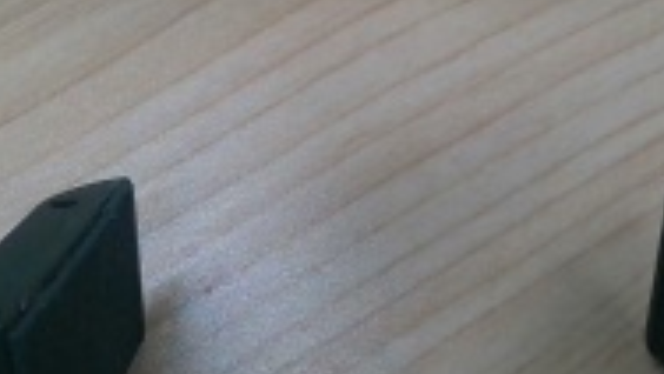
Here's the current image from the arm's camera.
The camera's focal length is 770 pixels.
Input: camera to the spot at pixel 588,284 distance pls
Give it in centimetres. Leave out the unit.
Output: 10.9
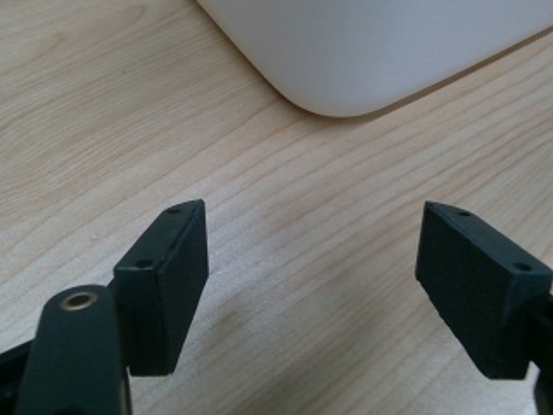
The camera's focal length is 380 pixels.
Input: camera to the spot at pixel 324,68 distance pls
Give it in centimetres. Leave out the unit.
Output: 13.2
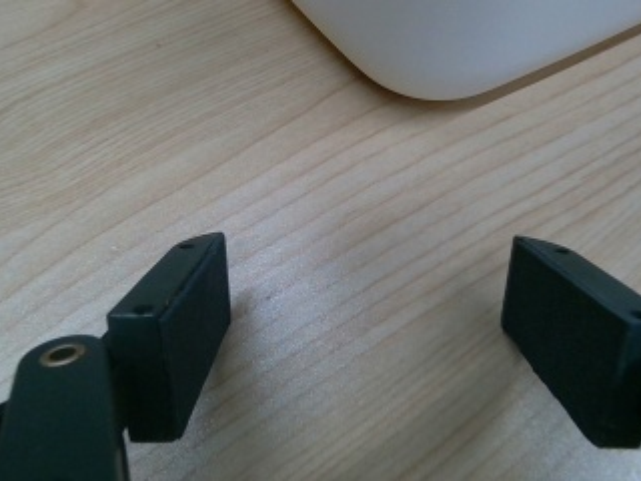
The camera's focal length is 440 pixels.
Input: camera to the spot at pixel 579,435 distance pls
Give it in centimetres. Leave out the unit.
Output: 9.3
